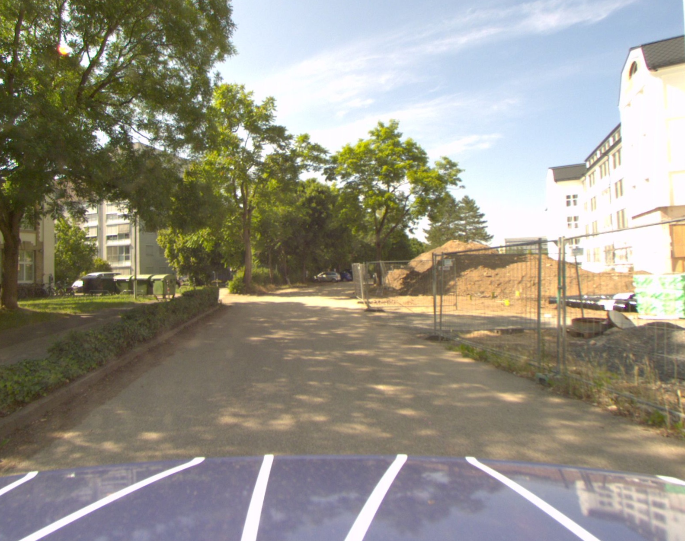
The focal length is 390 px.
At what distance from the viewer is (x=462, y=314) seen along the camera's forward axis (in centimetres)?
1620

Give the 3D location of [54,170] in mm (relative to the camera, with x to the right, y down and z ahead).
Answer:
(-5064, -1767, 6055)

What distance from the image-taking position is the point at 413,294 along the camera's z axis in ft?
84.2

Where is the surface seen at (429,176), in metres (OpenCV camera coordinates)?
(4.98, -5.74, 25.13)

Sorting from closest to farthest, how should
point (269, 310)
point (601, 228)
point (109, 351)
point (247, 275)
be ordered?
1. point (109, 351)
2. point (269, 310)
3. point (247, 275)
4. point (601, 228)

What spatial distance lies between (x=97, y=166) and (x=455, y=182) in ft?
76.3

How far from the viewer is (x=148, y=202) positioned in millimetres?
8494

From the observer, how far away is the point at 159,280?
21.5m

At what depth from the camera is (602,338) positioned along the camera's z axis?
9609mm

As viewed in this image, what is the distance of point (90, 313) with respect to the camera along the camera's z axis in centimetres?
1282

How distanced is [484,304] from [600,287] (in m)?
4.30

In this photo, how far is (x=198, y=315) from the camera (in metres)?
12.6

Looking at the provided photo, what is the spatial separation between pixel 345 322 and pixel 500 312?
6.44 meters

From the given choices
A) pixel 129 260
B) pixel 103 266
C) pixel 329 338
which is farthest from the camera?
pixel 129 260

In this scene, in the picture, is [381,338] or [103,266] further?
[103,266]

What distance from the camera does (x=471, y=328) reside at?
1286cm

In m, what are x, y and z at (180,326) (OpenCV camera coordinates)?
(-4.52, 1.56, 10.31)

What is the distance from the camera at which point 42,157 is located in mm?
5788

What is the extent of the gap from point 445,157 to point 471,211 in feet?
200

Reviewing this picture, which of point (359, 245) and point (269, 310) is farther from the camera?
point (359, 245)

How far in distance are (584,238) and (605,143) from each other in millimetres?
19158

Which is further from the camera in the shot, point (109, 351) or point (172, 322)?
point (172, 322)

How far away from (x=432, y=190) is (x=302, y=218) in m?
10.9
